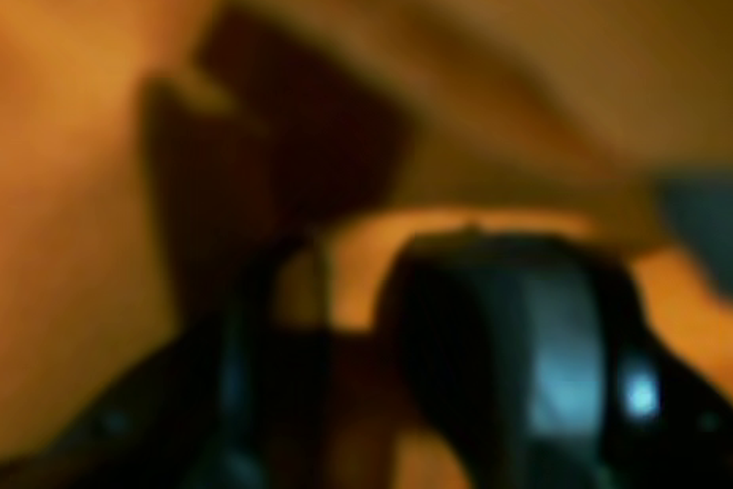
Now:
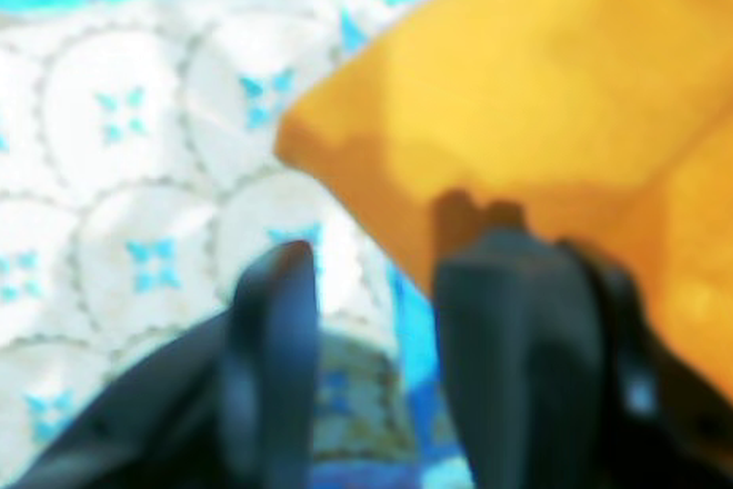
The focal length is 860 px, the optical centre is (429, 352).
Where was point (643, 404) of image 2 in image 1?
on the gripper
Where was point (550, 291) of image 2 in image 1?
on the gripper
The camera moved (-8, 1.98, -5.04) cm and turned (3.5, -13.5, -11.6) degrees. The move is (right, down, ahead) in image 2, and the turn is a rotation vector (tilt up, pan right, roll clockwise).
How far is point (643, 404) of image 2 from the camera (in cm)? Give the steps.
Same point in image 1: it moves with the camera, so can't triangulate
Estimated depth ≈ 8.7 cm
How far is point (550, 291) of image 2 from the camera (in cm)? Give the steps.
Same point in image 1: it moves with the camera, so can't triangulate
Estimated depth ≈ 8.7 cm
